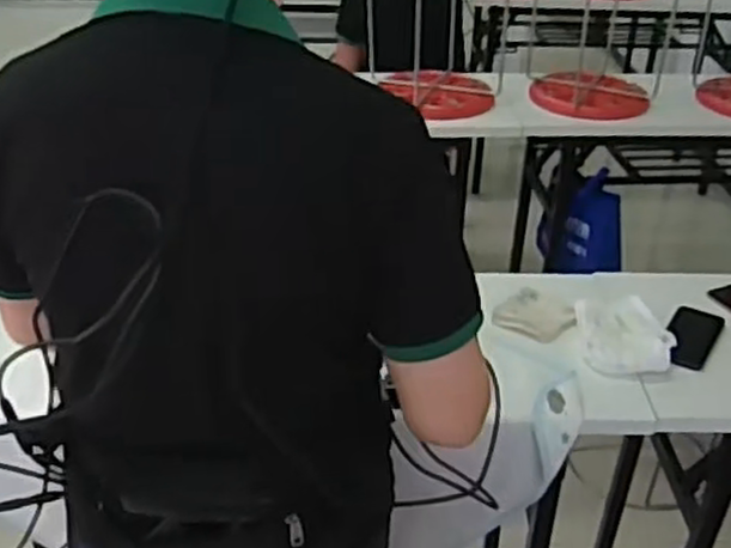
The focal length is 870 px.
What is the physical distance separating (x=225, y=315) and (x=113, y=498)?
23.1 centimetres

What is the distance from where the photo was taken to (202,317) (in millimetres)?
760

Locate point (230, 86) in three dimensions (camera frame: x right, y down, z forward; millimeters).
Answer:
(-108, -147, 725)

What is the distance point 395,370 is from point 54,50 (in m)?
0.40

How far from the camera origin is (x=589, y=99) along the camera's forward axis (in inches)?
93.87

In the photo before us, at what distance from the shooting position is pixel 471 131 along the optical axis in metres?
2.33

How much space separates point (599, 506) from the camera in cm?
204.0

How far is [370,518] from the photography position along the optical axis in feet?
3.10

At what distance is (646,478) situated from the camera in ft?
6.75

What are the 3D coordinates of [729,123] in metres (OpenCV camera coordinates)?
(1.073, -0.433, 2.616)

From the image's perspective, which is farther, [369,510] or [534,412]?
[534,412]

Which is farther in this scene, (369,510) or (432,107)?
(432,107)

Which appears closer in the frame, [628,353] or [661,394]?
[628,353]

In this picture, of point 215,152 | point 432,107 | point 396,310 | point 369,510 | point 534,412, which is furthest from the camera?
point 432,107

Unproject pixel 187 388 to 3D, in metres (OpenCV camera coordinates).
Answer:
(-0.159, 0.104, 0.777)

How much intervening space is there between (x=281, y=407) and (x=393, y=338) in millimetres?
124

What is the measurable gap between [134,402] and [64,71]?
11.58 inches

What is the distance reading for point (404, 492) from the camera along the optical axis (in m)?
1.06

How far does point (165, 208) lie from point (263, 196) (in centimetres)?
8.4

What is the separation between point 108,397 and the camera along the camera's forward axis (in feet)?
2.71

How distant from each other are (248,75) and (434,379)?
311 mm

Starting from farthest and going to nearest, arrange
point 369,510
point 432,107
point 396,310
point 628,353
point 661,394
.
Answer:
point 432,107 > point 661,394 > point 628,353 > point 369,510 > point 396,310

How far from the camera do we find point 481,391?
0.85 metres
